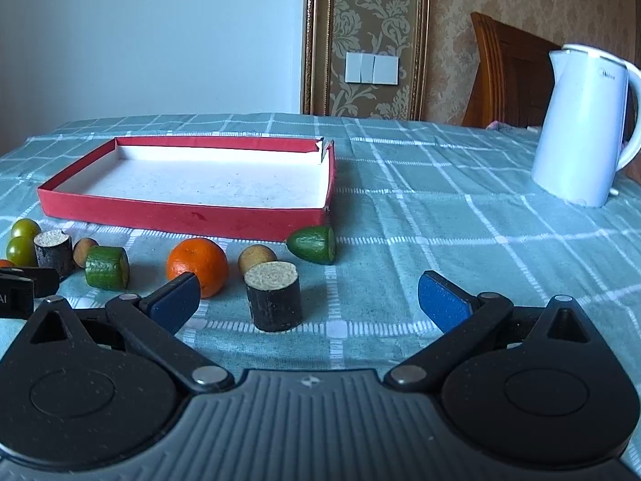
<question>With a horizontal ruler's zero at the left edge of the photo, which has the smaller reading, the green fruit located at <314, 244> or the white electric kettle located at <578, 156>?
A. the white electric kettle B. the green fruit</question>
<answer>B</answer>
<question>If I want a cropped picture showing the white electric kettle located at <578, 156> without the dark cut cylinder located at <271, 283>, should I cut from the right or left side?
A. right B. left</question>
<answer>B</answer>
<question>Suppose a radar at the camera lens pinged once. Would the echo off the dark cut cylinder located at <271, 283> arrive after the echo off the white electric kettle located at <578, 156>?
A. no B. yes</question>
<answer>A</answer>
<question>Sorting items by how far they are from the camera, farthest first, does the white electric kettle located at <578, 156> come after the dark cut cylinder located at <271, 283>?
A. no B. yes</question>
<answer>A</answer>
